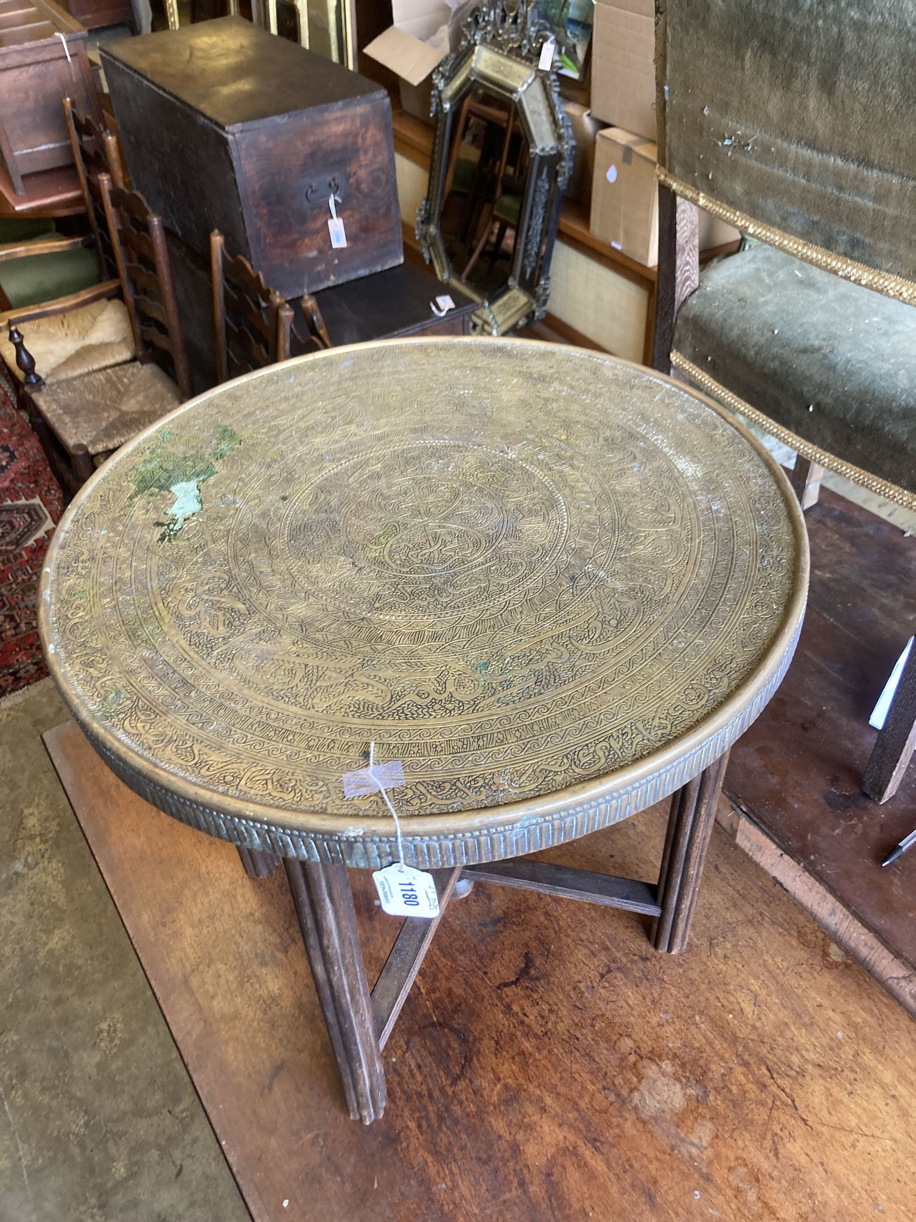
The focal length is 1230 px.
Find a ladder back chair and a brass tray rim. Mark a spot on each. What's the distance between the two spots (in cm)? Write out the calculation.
Ladder back chair: at (120, 386), depth: about 215.9 cm
Brass tray rim: at (447, 819), depth: about 100.9 cm
Offset across the image: about 81.4 cm
Depth offset = 215.9 - 100.9 = 115.0 cm
Straight-line distance = sqrt(offset across the image^2 + depth offset^2) = sqrt(81.4^2 + 115.0^2) = 140.9 cm
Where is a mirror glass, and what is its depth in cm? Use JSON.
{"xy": [482, 189], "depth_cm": 230.7}
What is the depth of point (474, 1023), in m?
1.423
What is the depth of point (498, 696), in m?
1.085
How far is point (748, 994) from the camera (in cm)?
141.8
